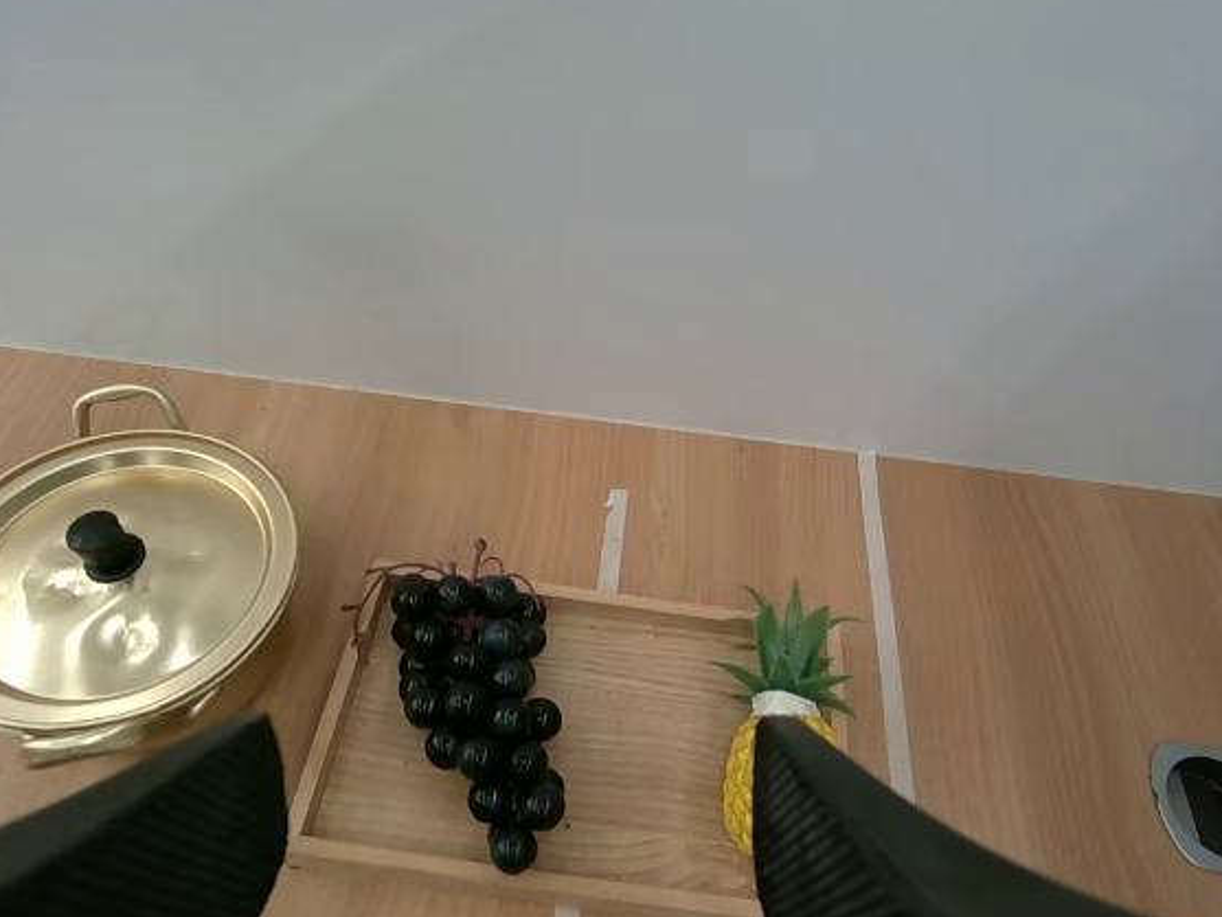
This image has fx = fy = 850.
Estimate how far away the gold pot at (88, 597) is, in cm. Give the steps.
Physical size ≈ 16.9 cm
Opposite edges: (2, 728), (216, 439)
Size in pixels = √((216 - 2)² + (728 - 439)²) = 360 px
Distance = focal length × physical size / size in pixels = 850 × 16.9 / 360 = 39.9 cm
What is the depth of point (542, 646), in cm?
43.8
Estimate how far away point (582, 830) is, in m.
0.41
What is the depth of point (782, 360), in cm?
51.8
